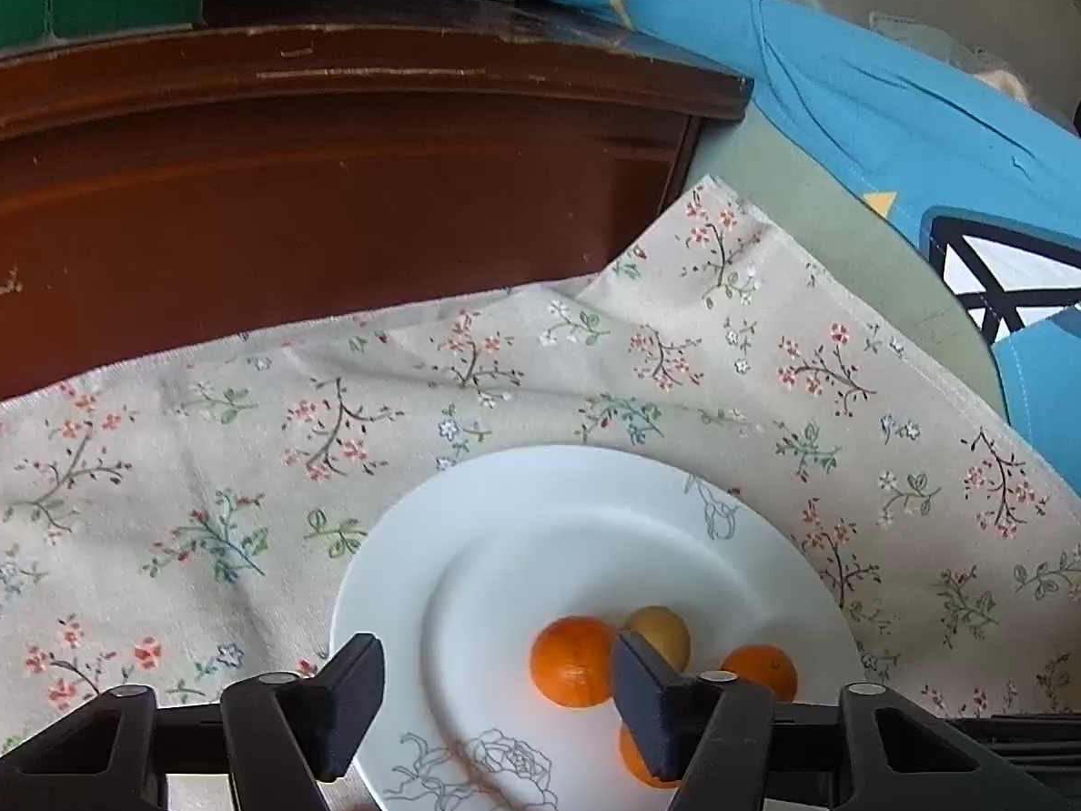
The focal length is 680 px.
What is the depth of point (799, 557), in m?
0.282
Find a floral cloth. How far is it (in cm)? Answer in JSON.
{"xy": [163, 522], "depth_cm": 24.9}
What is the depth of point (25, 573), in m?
0.218
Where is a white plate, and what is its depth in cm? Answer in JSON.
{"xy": [507, 543], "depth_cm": 27.2}
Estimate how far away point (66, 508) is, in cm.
24.0
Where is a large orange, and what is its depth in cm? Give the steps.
Position in the image: (568, 653)
Endpoints: (567, 706), (574, 616)
Span in pixels = √((574 - 567)² + (706 - 616)²) = 90 px
True span ≈ 3.0 cm
Depth = focal length × true span / span in pixels = 680 × 3.0 / 90 = 22.7 cm
